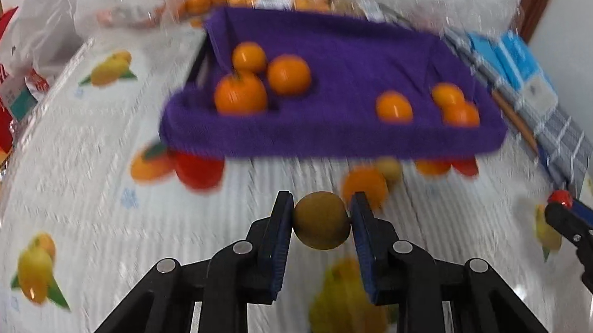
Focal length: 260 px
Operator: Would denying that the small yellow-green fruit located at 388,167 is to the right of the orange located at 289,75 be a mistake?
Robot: yes
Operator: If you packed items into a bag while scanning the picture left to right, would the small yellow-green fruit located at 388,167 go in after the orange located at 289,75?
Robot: yes
